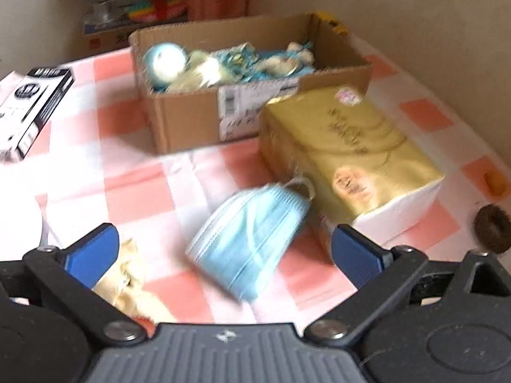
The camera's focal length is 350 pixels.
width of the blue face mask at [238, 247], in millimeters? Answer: Around 54mm across.
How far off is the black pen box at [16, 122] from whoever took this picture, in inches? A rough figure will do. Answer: Depth: 13in.
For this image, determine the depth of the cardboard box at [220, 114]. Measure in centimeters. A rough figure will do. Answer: I'd estimate 31cm.
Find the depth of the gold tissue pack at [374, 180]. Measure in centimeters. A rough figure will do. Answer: The depth is 22cm.
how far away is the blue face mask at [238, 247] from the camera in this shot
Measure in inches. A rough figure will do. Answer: 9in or so.
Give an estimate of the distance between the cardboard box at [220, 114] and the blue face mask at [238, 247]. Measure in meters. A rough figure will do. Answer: My estimate is 0.13m.
